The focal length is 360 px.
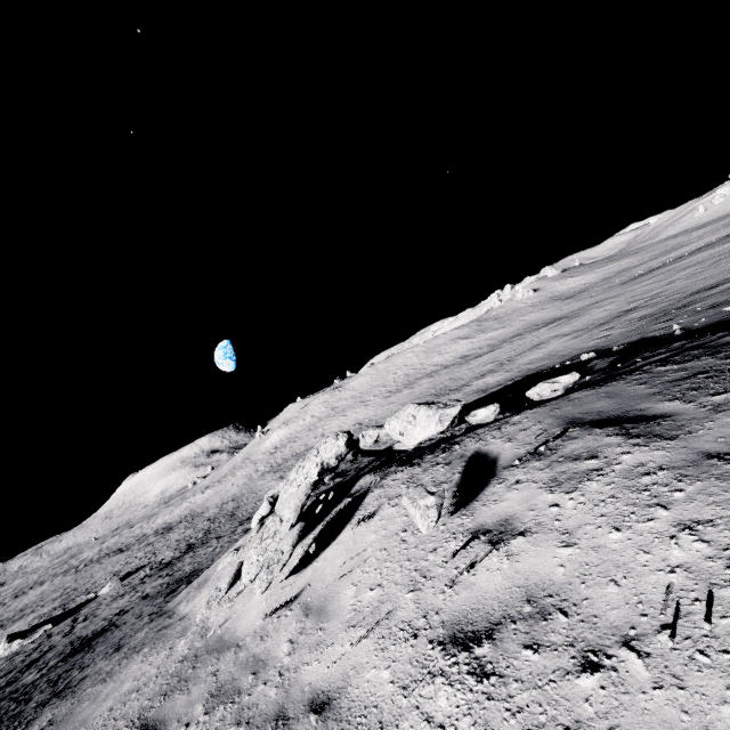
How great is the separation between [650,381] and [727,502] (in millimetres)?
2924

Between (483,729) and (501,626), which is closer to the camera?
(483,729)

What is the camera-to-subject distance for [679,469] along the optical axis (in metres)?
2.90

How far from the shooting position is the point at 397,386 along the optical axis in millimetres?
63281

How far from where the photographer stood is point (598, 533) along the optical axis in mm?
2812

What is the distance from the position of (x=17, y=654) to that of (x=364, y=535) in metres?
31.3

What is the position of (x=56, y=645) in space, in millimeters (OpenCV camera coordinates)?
(-13855, 12575, 16391)

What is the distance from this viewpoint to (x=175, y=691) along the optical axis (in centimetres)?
428

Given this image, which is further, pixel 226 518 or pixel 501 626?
pixel 226 518

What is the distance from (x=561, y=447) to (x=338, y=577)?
314 cm

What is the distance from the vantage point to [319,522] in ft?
22.2

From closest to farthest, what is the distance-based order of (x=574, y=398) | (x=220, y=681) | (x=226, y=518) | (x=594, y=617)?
(x=594, y=617) < (x=220, y=681) < (x=574, y=398) < (x=226, y=518)

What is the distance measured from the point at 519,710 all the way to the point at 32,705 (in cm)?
1052

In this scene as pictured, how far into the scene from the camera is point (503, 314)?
7869 cm

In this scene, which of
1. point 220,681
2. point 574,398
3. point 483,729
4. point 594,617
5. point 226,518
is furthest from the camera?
point 226,518

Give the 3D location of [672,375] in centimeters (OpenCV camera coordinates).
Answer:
(402, 14, 478)

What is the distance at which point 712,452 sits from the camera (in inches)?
115

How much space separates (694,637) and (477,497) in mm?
2452

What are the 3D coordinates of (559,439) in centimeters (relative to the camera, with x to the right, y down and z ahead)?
(231, 89, 434)

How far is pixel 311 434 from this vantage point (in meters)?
65.2

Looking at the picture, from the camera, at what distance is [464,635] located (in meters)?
2.72

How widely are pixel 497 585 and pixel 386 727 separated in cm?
124

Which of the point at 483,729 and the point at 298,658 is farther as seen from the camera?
the point at 298,658
